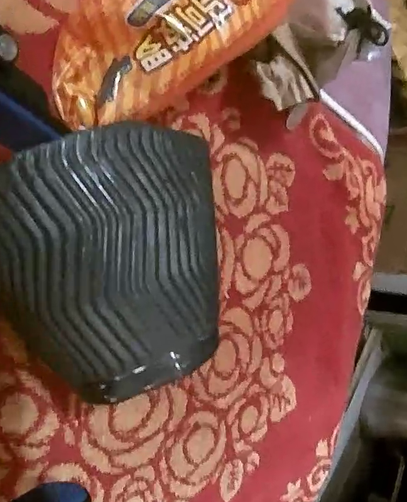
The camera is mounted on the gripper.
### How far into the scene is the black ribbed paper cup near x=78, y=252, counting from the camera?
It's roughly 3.7 in from the lens.

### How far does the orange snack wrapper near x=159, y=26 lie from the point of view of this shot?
It's about 5.1 in away.

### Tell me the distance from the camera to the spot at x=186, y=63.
It's roughly 5.4 in from the lens.

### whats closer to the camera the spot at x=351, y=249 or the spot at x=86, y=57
The closer one is the spot at x=86, y=57.

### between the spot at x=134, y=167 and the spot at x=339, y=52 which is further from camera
I'd go with the spot at x=339, y=52.

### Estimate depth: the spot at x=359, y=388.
Close to 24.4 in.

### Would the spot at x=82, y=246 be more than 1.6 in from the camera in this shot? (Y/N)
Y

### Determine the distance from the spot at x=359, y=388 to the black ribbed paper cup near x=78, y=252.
About 25.8 in apart.

